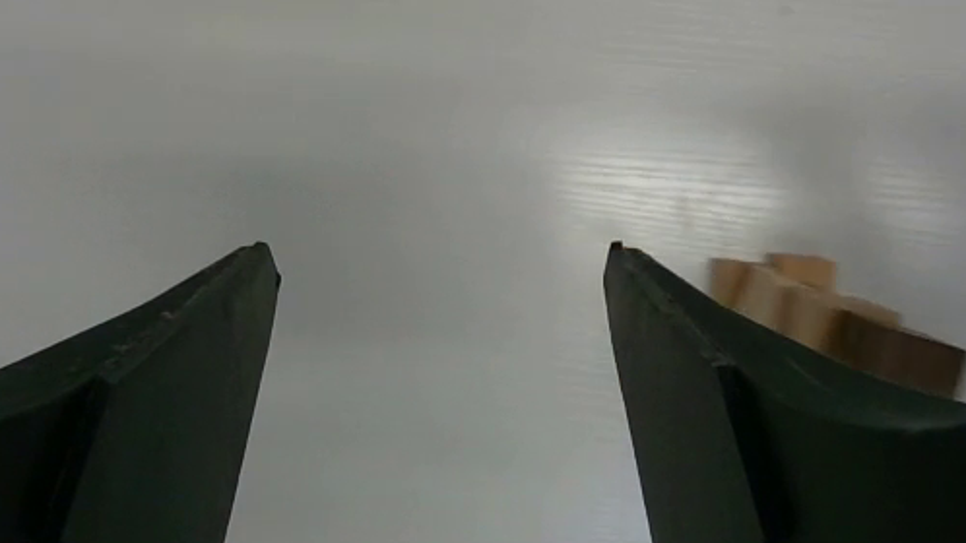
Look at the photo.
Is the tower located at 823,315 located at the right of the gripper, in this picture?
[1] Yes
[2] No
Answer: [1] Yes
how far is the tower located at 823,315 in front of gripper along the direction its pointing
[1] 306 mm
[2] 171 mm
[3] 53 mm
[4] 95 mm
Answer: [3] 53 mm
